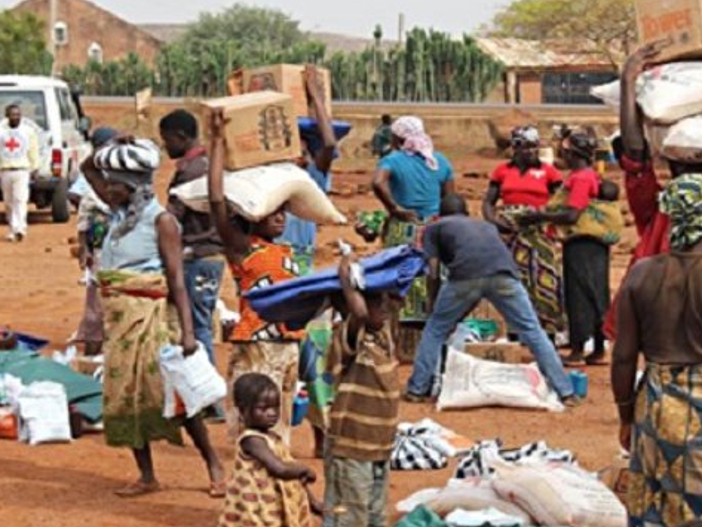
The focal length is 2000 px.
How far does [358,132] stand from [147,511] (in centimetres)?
2872

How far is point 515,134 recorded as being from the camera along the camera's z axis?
45.1 ft

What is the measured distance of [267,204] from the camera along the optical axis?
29.7 ft

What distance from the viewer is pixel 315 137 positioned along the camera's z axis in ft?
38.9

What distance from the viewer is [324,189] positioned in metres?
11.5

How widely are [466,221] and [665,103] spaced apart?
4.21 m

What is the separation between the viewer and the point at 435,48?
49.5 m

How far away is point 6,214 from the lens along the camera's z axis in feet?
87.3

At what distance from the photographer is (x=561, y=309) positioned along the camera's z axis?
13.9 meters

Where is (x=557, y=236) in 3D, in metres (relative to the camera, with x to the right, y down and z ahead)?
(1.41, -0.18, 13.70)

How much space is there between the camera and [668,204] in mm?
6266

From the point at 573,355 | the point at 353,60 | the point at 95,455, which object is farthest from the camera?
the point at 353,60

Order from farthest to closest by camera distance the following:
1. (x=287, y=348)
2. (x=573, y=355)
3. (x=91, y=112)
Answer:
(x=91, y=112), (x=573, y=355), (x=287, y=348)

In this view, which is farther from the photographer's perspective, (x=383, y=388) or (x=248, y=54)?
(x=248, y=54)

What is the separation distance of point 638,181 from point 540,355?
331 cm

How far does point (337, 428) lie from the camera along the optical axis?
771cm

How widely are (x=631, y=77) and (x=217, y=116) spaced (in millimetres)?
2249

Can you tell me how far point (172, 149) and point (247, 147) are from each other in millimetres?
1696

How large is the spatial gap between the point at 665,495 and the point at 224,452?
4798mm

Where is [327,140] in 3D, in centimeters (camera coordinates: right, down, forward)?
(-13, -66, 1074)

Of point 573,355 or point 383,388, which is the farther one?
point 573,355

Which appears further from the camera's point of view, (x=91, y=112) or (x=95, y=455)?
(x=91, y=112)

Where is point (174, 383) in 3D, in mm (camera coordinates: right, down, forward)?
(-816, 555, 9233)
